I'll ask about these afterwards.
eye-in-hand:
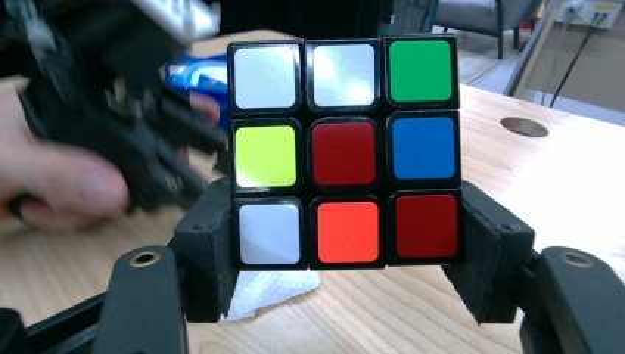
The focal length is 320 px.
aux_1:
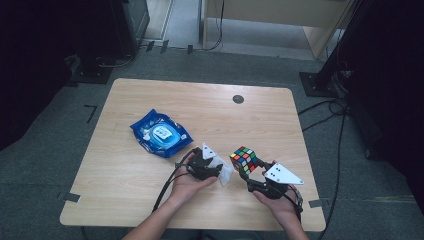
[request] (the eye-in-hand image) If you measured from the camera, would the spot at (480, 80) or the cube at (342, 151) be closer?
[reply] cube at (342, 151)
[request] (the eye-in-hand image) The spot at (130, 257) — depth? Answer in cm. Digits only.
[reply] 6.6
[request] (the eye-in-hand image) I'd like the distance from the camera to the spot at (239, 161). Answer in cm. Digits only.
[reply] 8.2
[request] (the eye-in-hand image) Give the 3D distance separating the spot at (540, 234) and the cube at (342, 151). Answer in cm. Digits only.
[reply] 22.4
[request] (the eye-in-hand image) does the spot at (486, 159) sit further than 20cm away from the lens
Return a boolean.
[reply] True
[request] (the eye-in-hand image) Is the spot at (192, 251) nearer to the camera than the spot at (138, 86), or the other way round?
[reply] spot at (192, 251)
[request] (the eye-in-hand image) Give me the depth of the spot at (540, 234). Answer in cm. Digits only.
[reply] 23.1
